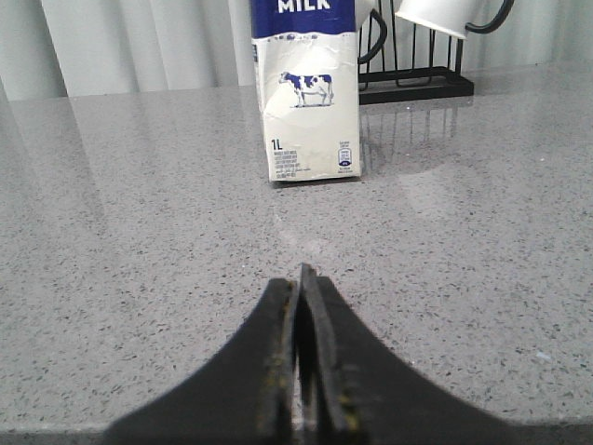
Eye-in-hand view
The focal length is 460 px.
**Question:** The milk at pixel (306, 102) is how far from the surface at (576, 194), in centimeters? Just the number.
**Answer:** 20.0

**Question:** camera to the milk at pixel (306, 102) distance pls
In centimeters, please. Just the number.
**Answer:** 33.4

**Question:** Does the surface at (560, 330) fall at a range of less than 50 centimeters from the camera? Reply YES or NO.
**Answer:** YES

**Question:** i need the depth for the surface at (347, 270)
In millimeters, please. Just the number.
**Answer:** 261

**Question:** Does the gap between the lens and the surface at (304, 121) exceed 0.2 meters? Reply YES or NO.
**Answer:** YES

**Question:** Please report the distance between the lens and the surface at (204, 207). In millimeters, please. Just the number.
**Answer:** 350

